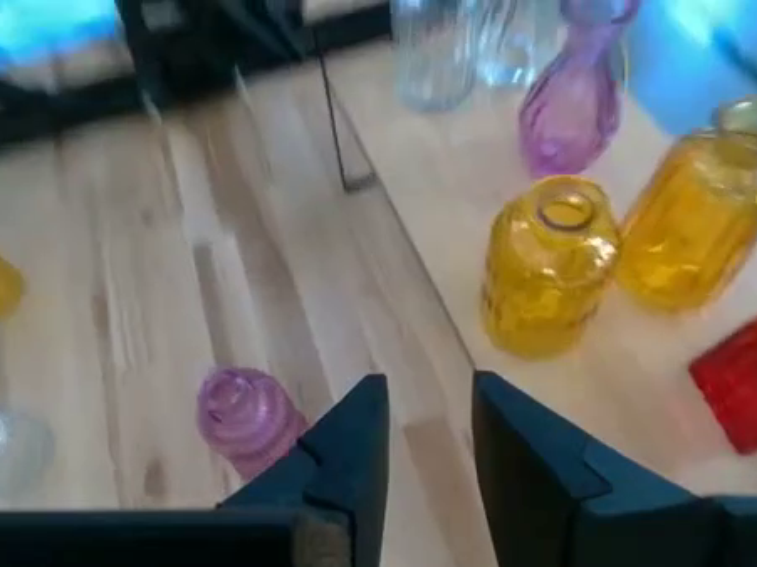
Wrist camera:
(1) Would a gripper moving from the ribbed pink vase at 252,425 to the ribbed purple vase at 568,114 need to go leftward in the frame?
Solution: no
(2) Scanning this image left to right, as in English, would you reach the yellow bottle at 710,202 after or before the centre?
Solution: after
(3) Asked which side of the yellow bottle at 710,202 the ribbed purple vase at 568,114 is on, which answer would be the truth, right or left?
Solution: left
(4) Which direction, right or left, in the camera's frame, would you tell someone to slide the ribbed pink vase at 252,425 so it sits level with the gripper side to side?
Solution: right
